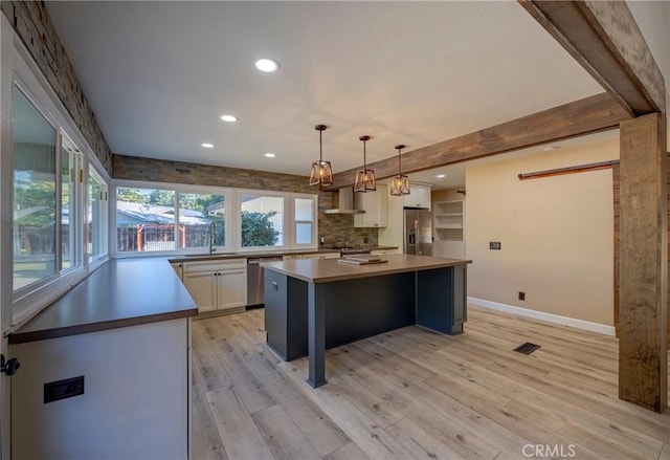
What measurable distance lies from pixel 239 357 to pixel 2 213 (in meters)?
2.29

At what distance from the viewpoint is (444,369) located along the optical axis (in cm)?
261

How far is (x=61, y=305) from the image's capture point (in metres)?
1.47

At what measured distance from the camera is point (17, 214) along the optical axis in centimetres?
124

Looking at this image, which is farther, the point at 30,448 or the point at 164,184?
the point at 164,184

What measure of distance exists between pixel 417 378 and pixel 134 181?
4.34 meters

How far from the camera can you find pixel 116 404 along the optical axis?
48.9 inches

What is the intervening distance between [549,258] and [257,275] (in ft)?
13.5

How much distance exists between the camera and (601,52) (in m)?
1.26

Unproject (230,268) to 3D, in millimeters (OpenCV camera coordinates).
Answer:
(-1555, 578, 4402)

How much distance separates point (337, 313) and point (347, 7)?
104 inches

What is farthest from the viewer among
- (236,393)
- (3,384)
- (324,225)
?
(324,225)

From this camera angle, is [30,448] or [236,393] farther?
[236,393]

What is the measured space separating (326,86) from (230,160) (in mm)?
2764

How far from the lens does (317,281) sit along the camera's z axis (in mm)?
2299

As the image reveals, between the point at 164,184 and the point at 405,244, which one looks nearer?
the point at 164,184

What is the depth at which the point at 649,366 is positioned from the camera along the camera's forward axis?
6.54 ft

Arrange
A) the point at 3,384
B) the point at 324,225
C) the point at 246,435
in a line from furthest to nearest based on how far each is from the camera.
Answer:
1. the point at 324,225
2. the point at 246,435
3. the point at 3,384

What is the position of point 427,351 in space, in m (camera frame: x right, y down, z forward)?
(0.94, 1.23, 2.99)

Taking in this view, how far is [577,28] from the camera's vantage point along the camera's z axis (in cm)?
109

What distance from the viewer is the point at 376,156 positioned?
13.5ft

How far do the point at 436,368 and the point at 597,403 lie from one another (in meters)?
1.10

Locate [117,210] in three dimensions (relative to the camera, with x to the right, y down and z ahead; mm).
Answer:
(-2978, -273, 4043)
